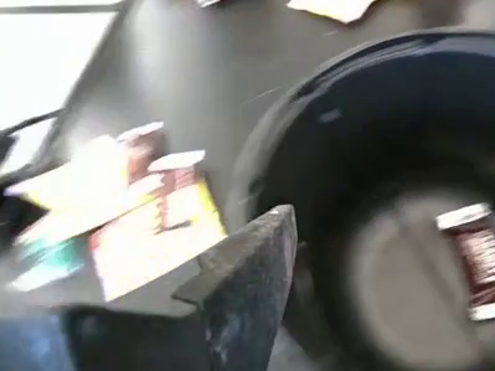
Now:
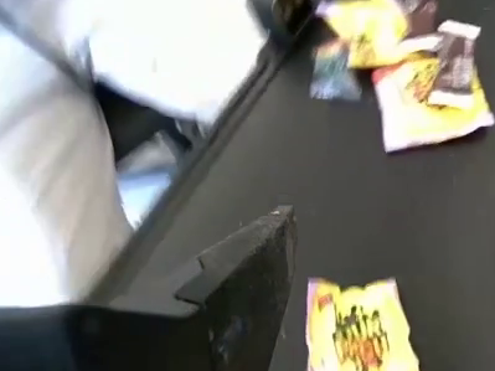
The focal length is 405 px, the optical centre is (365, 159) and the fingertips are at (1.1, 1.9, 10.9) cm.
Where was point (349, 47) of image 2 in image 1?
[61, 219]
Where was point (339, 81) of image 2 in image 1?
[54, 258]
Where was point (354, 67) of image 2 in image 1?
[70, 237]
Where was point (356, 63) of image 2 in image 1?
[73, 232]
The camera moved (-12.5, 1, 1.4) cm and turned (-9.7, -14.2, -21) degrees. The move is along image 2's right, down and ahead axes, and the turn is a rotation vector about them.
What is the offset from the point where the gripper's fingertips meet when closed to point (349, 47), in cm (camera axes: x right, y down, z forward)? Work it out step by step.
In image 1: (61, 219)
Lens distortion: small
Without the rotation = (61, 219) rotated by (9.7, 14.2, 21) degrees = (202, 66)
Disparity in x = 202 - 349 = -147 px
Pixels from centre = 202 - 365 = -163 px
Depth = (focal length · move right - pixels from centre · move ahead) / disparity = (405 · (-12.5) - (-163) · 1.4) / (-147) = (-5062.5 - (-228.2)) / (-147) = -4834.3 / (-147) = 32.9 cm
Right of the camera = (x - centre x) · depth / focal length = (349 - 365) · 32.9 / 405 = -1.3 cm
Down from the camera = (y - centre y) · depth / focal length = (47 - 159) · 32.9 / 405 = -9.1 cm
Offset = (right, down, depth) - fingertips = (-1.3, -9.1, 32.9) - (1.1, 1.9, 10.9) = (-2.4, -11.0, 22.0) cm
If I closed now, would that point be between the fingertips? no
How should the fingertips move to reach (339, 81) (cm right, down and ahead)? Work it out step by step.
In image 1: (54, 258)
Lens distortion: small
Without the rotation = (54, 258) rotated by (9.7, 14.2, 21) degrees = (189, 96)
Disparity in x = 189 - 339 = -150 px
Pixels from centre = 189 - 365 = -176 px
Depth = (focal length · move right - pixels from centre · move ahead) / disparity = (405 · (-12.5) - (-176) · 1.4) / (-150) = (-5062.5 - (-246.4)) / (-150) = -4816.1 / (-150) = 32.1 cm
Right of the camera = (x - centre x) · depth / focal length = (339 - 365) · 32.1 / 405 = -2.1 cm
Down from the camera = (y - centre y) · depth / focal length = (81 - 159) · 32.1 / 405 = -6.2 cm
Offset = (right, down, depth) - fingertips = (-2.1, -6.2, 32.1) - (1.1, 1.9, 10.9) = (-3.2, -8.1, 21.2) cm
If I closed now, would that point be between the fingertips? no
